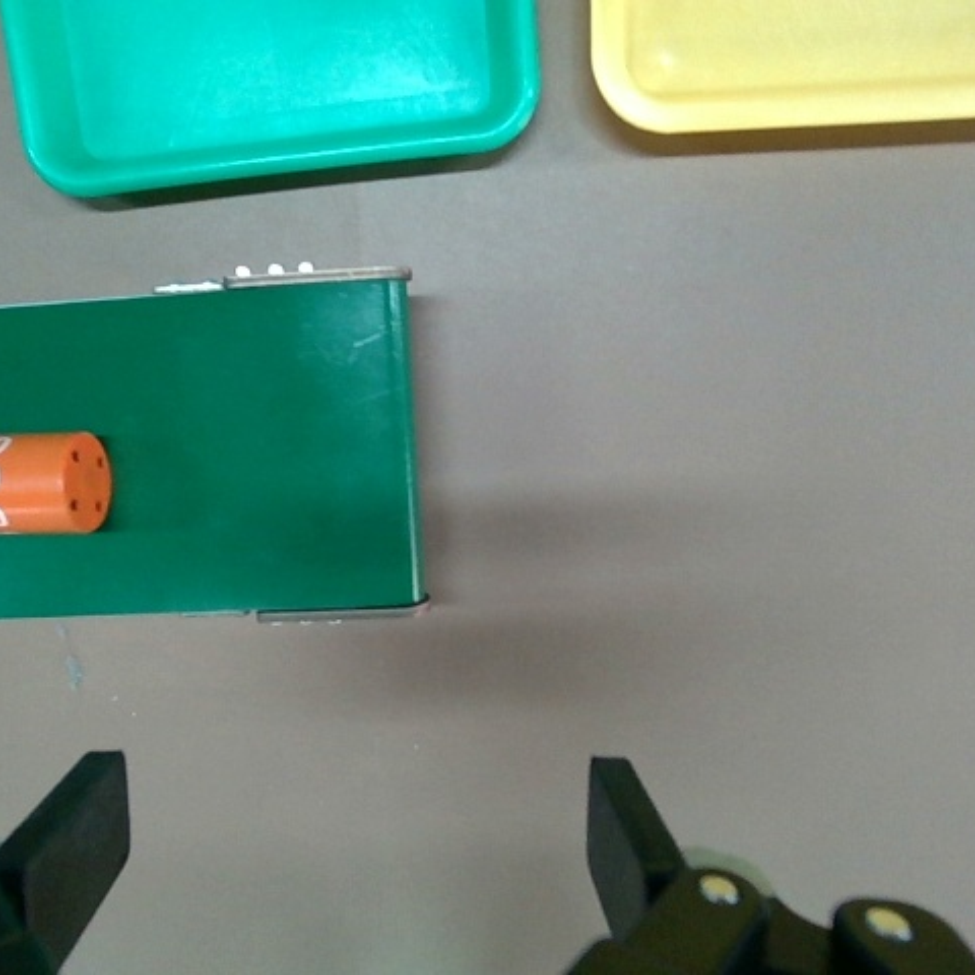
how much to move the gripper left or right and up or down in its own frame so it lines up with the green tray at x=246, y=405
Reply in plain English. To center the green tray at x=246, y=405 on the tool axis, the gripper moves 6.5 centimetres to the left and 7.6 centimetres up.
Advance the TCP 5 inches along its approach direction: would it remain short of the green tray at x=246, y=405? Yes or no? yes
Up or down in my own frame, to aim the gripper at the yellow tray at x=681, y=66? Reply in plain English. To aim directly at the yellow tray at x=681, y=66, the end effector must shift, in its own frame, up.
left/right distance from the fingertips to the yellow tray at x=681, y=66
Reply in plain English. The off-center distance of the yellow tray at x=681, y=66 from the gripper centerline is 14.2 centimetres to the right.
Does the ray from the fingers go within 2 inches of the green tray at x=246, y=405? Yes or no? no
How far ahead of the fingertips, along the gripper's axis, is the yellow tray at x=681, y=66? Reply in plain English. The yellow tray at x=681, y=66 lies ahead of the gripper tips, along the gripper axis, by 24.5 centimetres.
